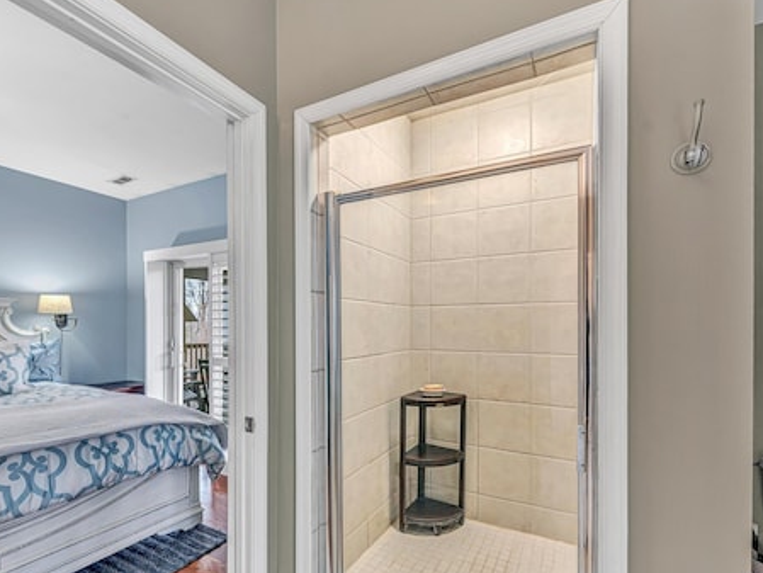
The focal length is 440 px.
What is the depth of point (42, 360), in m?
3.871
